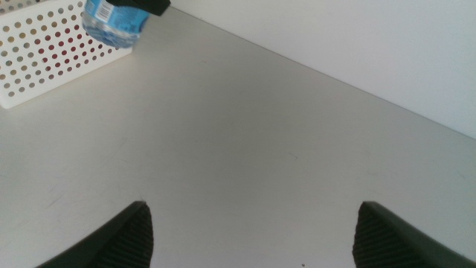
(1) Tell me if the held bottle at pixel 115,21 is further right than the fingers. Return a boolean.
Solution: False
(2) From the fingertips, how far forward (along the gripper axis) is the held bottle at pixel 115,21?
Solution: 27.5 cm
